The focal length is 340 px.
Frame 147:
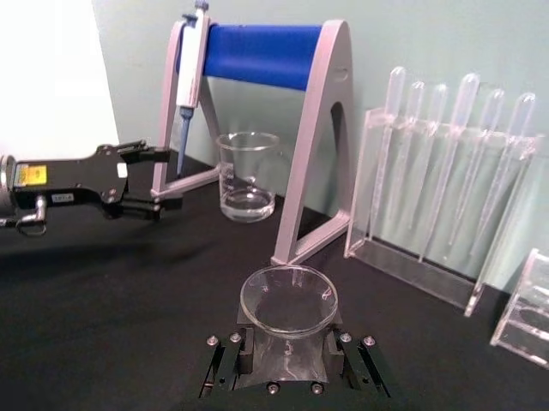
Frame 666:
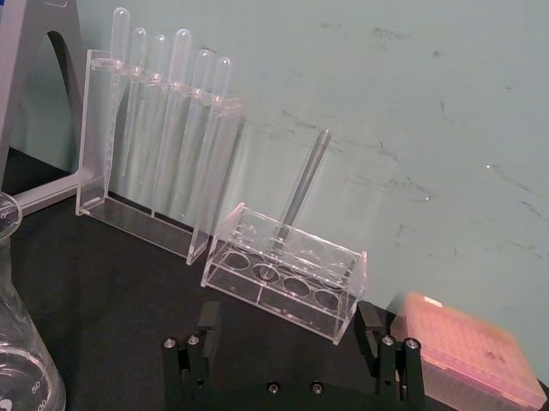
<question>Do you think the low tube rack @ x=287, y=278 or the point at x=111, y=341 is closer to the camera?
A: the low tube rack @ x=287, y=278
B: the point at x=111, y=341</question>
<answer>B</answer>
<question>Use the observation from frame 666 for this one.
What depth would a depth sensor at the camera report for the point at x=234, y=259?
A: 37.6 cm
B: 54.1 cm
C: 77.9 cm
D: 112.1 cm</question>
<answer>A</answer>
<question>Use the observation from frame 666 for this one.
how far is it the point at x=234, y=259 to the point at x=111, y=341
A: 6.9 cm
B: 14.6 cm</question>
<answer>B</answer>
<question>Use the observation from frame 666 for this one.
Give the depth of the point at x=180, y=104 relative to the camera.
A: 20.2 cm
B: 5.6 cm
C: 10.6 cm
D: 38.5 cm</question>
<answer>D</answer>
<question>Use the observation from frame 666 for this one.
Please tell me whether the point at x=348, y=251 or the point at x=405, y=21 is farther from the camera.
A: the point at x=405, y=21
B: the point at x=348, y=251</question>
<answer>B</answer>
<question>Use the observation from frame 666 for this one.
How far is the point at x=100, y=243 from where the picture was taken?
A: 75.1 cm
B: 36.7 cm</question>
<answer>B</answer>
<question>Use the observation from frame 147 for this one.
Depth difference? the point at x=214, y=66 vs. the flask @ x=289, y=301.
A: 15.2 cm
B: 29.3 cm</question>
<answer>B</answer>
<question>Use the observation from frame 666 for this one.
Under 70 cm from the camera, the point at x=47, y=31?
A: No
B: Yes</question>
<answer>B</answer>
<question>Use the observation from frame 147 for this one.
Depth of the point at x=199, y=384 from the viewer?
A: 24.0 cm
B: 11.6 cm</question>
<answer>B</answer>
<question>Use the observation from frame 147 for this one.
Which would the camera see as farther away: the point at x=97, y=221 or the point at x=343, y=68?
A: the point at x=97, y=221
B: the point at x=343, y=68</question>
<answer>A</answer>
